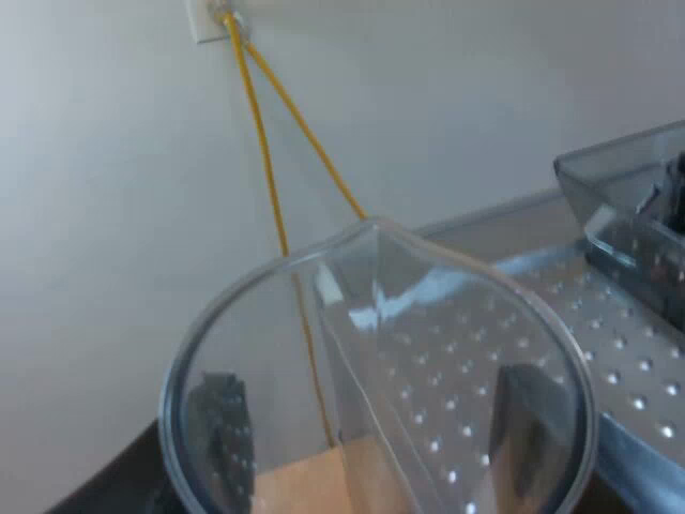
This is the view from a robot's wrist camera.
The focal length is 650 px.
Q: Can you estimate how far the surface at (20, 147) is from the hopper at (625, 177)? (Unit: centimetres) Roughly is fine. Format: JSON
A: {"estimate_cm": 85}
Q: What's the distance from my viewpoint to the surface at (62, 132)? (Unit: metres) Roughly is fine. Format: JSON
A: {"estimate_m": 0.94}
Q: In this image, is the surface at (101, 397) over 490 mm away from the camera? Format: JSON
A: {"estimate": true}
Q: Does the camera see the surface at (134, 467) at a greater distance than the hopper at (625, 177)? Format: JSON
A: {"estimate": false}
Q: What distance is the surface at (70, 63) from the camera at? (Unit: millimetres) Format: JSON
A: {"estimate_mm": 903}
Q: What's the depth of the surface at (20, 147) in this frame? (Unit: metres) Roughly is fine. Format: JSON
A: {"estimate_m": 0.93}
